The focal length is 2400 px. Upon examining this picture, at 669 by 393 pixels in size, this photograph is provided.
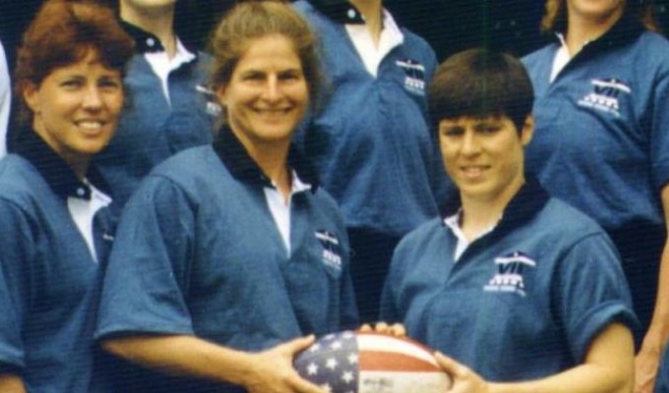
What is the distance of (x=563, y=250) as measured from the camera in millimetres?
4441

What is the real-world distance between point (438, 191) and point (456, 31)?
39 centimetres

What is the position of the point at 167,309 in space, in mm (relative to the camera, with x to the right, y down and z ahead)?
(-308, 210, 4445)

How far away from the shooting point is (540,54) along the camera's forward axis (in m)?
4.95

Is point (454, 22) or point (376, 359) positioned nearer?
point (376, 359)

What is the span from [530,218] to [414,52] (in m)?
0.62

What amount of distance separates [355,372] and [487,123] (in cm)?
59

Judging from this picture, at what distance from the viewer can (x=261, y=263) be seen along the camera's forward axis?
4492mm

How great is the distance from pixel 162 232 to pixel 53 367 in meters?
0.32

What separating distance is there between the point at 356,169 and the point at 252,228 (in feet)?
1.30

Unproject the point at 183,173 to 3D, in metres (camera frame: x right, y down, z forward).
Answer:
(-0.28, -0.04, 4.50)

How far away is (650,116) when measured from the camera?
4.78 m

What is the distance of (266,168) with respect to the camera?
4.59 m

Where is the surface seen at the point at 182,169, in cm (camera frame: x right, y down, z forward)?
(-29, -5, 451)

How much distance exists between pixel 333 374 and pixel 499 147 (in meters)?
0.58

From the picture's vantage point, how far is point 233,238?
14.7ft

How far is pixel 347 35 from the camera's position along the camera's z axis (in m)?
4.91

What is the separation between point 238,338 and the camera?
4.46 metres

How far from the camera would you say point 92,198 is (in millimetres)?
4559
